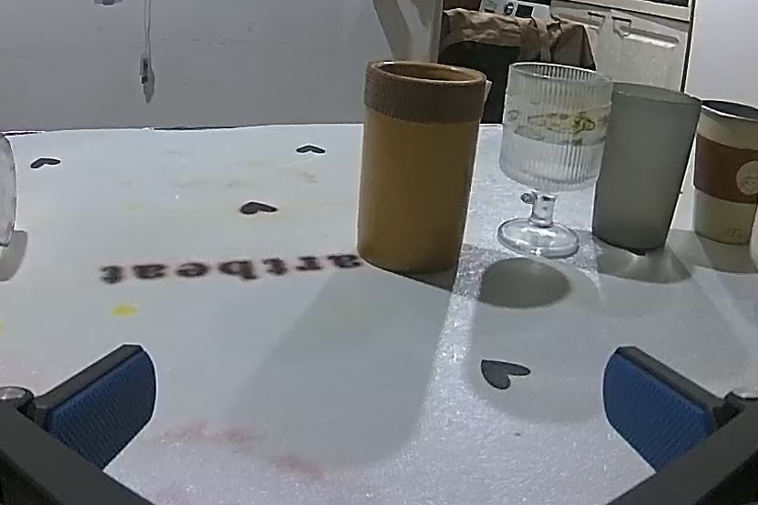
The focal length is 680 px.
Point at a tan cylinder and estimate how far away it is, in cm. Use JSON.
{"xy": [420, 166], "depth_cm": 39.2}
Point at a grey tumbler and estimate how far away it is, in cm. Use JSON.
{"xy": [641, 166], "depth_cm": 45.4}
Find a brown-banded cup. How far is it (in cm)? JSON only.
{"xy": [733, 171], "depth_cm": 46.9}
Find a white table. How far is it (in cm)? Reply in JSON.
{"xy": [235, 332], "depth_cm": 33.1}
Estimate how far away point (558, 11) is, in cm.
278.4
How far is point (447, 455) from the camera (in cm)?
25.2
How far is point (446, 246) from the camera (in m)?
0.418
